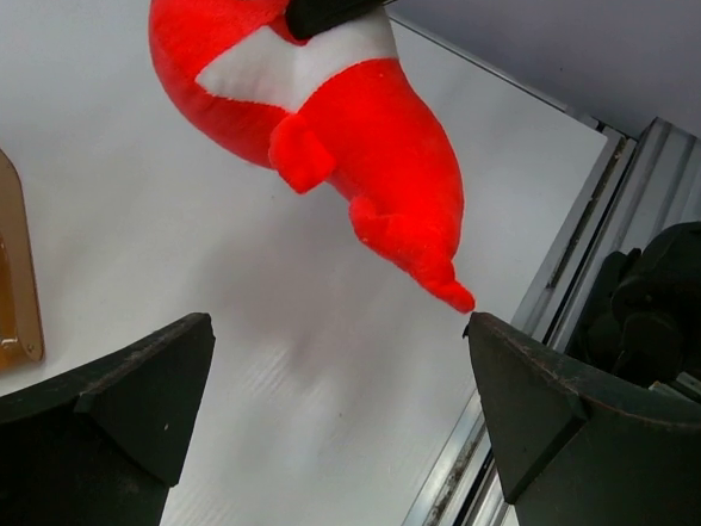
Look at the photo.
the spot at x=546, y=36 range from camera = 0.529 meters
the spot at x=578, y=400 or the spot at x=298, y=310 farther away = the spot at x=298, y=310
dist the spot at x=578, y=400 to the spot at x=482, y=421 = 0.310 meters
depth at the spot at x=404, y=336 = 0.385 meters
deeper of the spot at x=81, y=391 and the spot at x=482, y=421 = the spot at x=482, y=421
